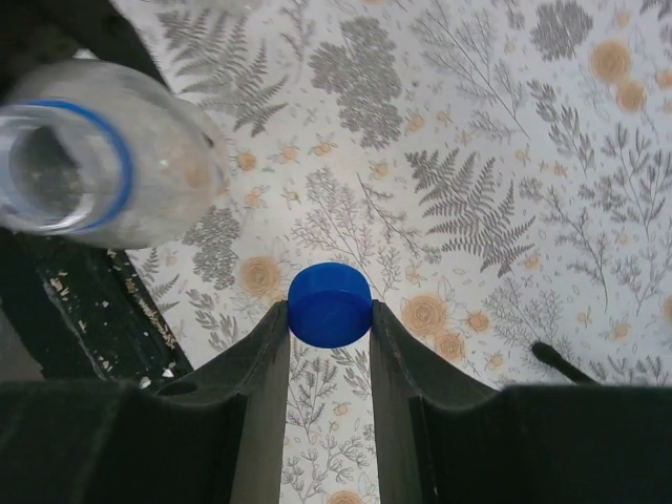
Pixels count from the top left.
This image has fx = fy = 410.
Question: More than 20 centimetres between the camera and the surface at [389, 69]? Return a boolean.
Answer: true

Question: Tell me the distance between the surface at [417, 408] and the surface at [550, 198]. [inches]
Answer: roughly 16.6 inches

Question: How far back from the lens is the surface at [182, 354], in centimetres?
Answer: Roughly 43.8 centimetres.

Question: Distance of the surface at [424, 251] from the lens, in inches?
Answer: It's 16.4 inches away.

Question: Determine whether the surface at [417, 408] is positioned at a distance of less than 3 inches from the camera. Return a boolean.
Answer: true

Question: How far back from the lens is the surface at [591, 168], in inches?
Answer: Somewhere near 16.2 inches.

